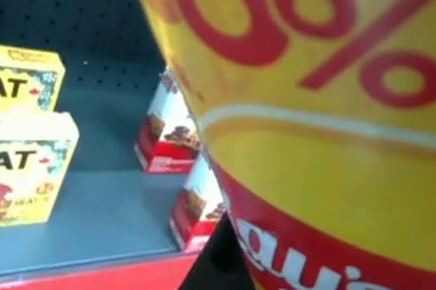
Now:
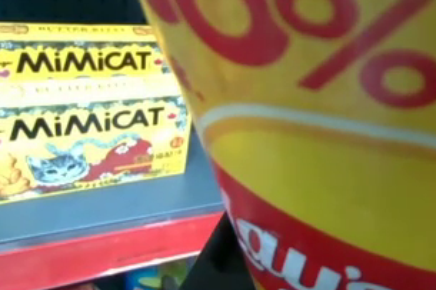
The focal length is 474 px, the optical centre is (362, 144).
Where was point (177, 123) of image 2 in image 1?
[50, 168]
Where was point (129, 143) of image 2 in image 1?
out of view
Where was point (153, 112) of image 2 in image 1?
[22, 155]
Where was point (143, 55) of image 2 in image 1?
[17, 82]
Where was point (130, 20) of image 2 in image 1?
[3, 34]
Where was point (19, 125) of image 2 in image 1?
out of view
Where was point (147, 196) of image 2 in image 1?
out of view
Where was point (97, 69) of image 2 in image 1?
out of view
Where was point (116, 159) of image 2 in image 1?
out of view
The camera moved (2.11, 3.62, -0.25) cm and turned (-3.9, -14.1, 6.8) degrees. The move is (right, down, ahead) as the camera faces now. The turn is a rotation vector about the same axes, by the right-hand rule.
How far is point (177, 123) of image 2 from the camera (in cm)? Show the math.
Same point in image 1: (50, 168)
Lens distortion: small
With the camera's turn undone = (50, 168) rotated by (3.9, 14.1, -6.8) degrees = (199, 161)
Parallax in y = 161 − 123 = 38 px
Pixels from centre = 161 − 144 = 17 px
Depth = (focal length × move down − pixels from centre × move ahead) / parallax = (474 × 3.62 − 17 × (-0.25)) / 38 = (1715.88 − (-4.25)) / 38 = 1720.13 / 38 = 45.3 cm
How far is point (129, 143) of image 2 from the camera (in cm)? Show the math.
Same point in image 1: out of view, so can't triangulate
Depth by eye ≈ 43.4 cm
